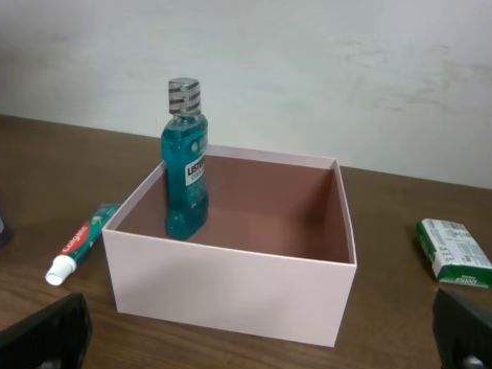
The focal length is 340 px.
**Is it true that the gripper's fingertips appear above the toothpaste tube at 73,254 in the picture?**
No.

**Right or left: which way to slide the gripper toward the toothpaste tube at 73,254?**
Should be left.

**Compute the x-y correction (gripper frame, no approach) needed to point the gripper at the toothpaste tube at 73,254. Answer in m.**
Move 0.181m to the left and 0.131m down.

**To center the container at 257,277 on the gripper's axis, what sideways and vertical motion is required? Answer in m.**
It's 0.003m to the right and 0.095m down.

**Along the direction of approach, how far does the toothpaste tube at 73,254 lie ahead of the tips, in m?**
0.206m.

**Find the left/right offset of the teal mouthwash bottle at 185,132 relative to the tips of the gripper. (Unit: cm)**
That's 6.8cm to the left.

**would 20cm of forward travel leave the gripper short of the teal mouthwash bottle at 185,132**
Yes

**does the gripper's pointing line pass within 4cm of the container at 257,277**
No

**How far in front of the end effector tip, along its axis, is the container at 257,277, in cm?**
Looks like 13.0cm.

